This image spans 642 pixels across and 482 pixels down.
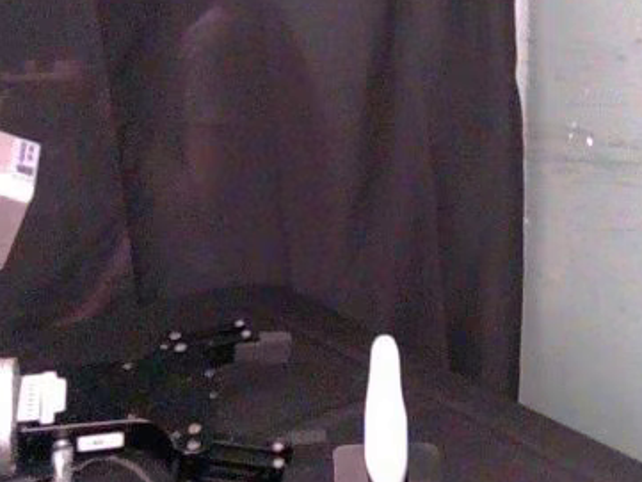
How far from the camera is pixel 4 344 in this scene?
77.0 cm

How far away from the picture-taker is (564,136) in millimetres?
857

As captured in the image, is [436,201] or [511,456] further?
[436,201]

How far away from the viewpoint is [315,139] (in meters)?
0.874

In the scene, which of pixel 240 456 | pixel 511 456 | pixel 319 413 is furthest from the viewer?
pixel 319 413

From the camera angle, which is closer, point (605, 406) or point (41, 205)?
point (41, 205)

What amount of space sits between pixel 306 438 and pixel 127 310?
0.527m

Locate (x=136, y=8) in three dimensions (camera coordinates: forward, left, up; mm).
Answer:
(758, 202, 256)

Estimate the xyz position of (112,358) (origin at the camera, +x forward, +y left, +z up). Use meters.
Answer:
(0.726, 0.212, -0.119)

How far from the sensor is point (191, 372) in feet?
1.280

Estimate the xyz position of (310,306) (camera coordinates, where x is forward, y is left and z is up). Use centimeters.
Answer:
(84.2, 1.2, -7.8)

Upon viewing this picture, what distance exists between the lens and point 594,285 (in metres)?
0.861

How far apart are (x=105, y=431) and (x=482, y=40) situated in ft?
2.222

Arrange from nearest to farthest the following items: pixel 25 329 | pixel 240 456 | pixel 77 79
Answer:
pixel 240 456, pixel 77 79, pixel 25 329

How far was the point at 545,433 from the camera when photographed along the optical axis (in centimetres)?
54.5

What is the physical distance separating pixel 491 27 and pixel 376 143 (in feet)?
0.662

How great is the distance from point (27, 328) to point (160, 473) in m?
0.368

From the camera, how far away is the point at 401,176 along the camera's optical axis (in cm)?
90.2

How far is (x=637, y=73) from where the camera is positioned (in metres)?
0.762

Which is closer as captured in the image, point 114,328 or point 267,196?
point 114,328

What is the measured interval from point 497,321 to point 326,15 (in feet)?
1.481

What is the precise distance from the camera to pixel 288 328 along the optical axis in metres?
0.776

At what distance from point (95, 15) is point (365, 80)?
323 mm
